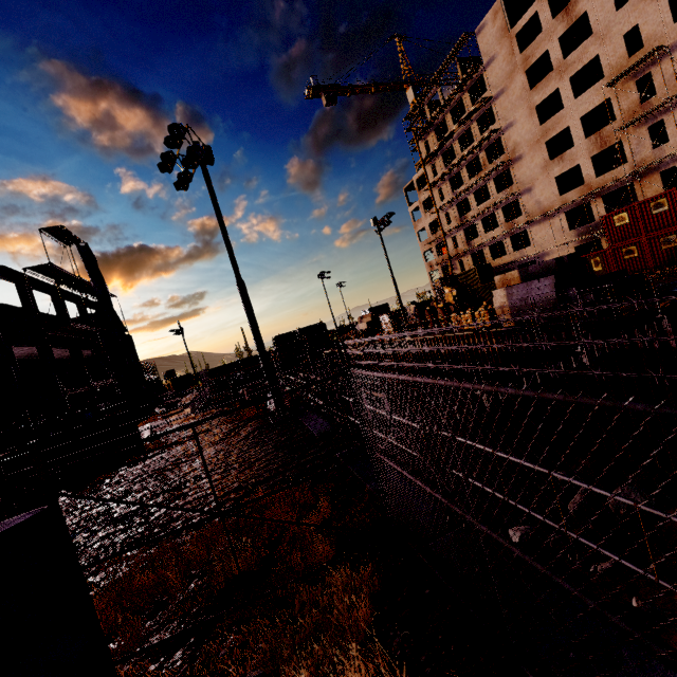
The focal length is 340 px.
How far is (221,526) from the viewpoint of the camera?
5879 mm

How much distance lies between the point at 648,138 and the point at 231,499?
4207cm

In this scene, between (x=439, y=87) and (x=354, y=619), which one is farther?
(x=439, y=87)

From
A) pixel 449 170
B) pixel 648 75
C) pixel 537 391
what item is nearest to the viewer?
pixel 537 391

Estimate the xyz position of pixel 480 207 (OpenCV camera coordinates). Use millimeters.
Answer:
(20372, -18706, 48469)

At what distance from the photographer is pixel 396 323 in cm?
3419

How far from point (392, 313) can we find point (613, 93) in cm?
2785

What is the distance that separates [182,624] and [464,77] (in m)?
56.3

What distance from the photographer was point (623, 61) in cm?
2938

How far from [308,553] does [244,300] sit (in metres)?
10.4

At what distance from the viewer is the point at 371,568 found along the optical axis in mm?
4105

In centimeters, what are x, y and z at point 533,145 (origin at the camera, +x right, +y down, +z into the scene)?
(2236, -2212, 3878)

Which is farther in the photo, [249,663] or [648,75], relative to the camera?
[648,75]

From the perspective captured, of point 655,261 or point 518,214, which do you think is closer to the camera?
point 655,261

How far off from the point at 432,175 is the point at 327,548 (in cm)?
6129

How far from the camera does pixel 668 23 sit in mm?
26281

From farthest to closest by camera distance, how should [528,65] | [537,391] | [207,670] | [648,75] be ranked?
[528,65] → [648,75] → [207,670] → [537,391]

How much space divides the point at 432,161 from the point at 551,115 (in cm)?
1896

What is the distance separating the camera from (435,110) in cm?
5316

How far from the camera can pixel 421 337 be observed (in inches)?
1107

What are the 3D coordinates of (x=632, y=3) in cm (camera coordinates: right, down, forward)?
(2412, -2751, 2781)

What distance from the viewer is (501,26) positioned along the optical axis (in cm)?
3816

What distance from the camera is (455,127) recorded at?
152 ft
